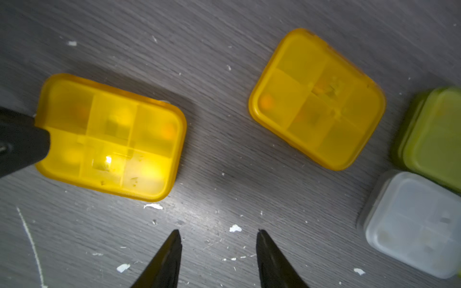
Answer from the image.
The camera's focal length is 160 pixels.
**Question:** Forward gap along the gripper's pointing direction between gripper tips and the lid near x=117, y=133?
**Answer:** About 3.9 centimetres.

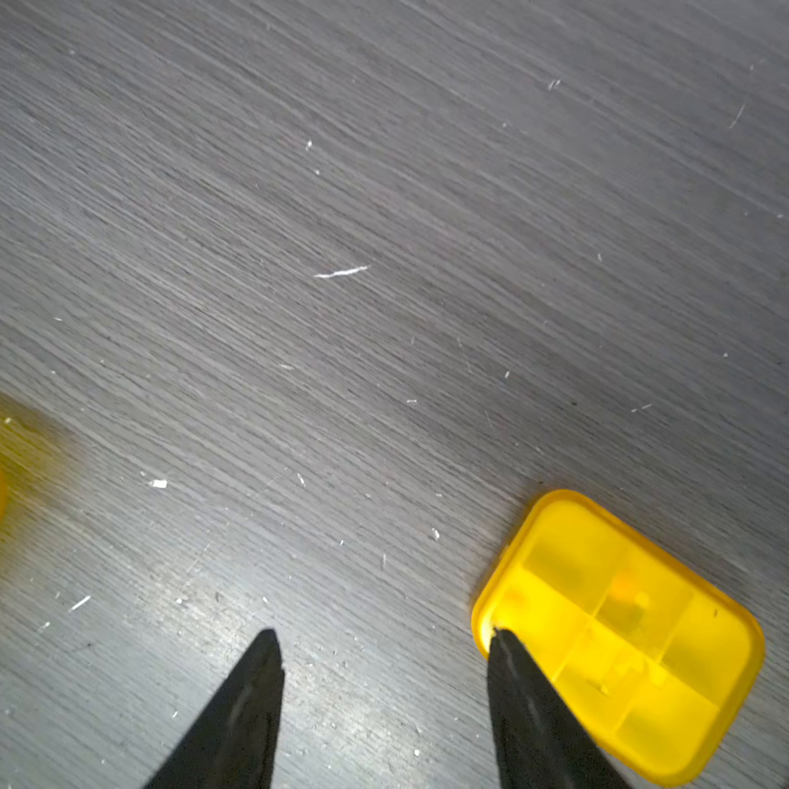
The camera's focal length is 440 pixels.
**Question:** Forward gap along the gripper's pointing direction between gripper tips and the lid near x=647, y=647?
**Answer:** About 4.5 centimetres.

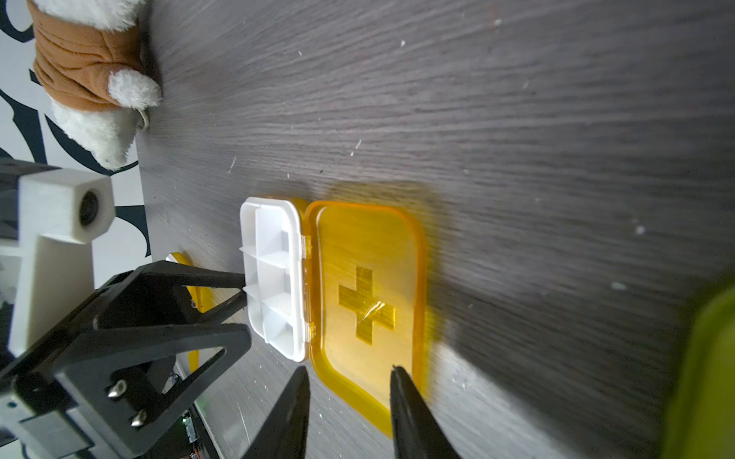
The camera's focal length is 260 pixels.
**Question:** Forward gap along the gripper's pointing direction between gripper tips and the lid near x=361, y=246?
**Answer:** About 4.3 centimetres.

